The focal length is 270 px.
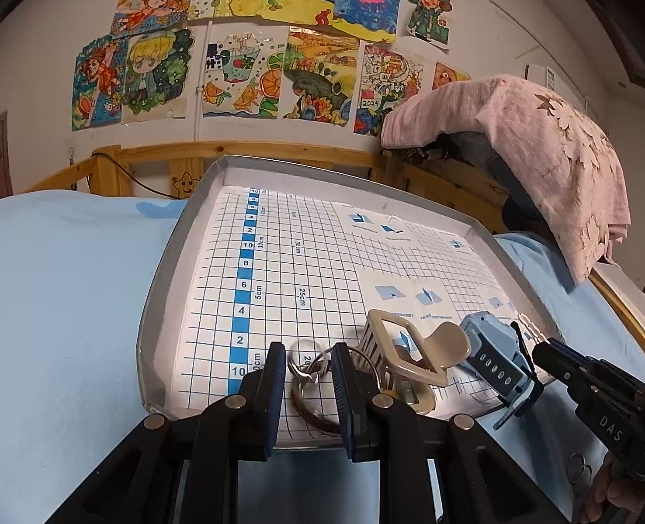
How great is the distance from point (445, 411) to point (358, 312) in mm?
88

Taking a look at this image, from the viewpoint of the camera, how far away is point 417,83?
33.61 inches

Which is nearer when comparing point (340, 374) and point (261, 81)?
point (340, 374)

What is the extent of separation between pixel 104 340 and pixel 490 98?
66.3cm

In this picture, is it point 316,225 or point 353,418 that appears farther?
point 316,225

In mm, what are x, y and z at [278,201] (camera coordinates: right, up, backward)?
(-44, 62, -264)

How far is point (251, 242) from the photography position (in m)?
0.200

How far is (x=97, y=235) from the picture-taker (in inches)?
5.56

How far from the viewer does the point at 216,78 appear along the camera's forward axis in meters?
0.699

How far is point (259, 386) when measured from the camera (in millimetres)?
82

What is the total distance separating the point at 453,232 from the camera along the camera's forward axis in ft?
1.147

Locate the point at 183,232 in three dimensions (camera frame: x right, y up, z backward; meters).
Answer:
(-0.090, 0.021, -0.158)

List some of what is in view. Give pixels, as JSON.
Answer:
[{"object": "small ring", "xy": [310, 368]}]

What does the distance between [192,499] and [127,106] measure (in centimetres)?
107.6

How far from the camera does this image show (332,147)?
36.34 inches

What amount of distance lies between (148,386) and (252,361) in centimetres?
6.2

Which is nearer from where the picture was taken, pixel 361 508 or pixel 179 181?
pixel 361 508

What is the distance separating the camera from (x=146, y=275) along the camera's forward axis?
0.143 m
